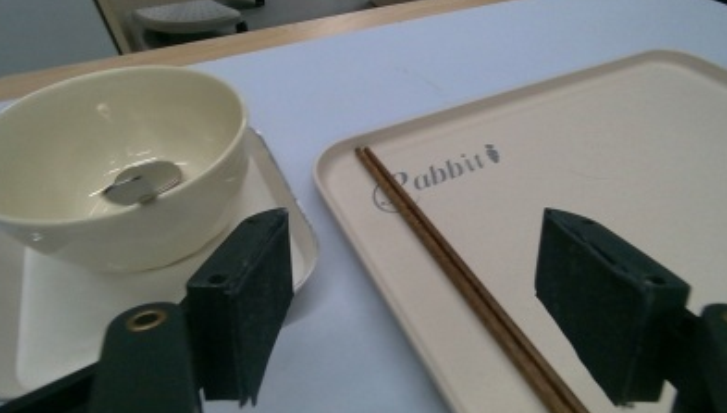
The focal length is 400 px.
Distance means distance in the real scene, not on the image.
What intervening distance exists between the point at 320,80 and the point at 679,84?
319mm

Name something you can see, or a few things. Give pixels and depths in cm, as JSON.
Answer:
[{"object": "small square plate", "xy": [36, 315], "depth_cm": 19.5}, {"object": "tray", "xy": [628, 176], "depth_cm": 26.6}, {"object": "metal spoon", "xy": [141, 184], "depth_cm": 23.3}, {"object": "cream bowl", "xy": [110, 165], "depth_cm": 23.7}, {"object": "chopsticks", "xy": [461, 287], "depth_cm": 20.1}]

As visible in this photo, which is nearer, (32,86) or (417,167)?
(417,167)

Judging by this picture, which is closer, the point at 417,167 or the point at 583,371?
the point at 583,371

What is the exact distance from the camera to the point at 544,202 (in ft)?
0.818

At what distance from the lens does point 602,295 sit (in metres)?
0.077

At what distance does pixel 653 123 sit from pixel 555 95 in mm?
76

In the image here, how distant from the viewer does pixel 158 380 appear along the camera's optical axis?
0.054 meters

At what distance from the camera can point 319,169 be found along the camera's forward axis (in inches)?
10.04

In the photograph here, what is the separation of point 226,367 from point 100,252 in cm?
13.0

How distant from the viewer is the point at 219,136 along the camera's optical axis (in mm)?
236

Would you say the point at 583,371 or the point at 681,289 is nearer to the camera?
the point at 681,289

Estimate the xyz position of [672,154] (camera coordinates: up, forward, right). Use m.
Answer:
(0.037, 0.282, 0.223)

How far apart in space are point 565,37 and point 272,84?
30.5 cm

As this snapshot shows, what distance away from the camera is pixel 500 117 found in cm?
31.1

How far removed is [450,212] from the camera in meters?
0.243

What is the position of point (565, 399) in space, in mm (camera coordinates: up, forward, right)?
(-82, 165, 85)

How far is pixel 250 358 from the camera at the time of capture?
7.5 centimetres
